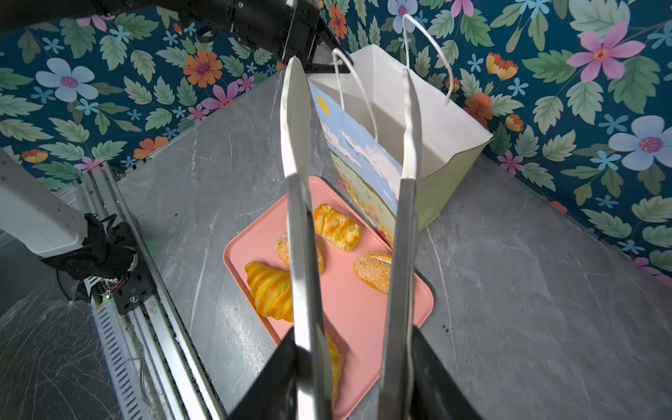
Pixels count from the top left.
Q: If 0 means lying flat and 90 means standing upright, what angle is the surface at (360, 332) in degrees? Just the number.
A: 2
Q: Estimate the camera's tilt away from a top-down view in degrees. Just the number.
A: 26
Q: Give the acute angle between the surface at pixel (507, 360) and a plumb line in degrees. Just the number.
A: 90
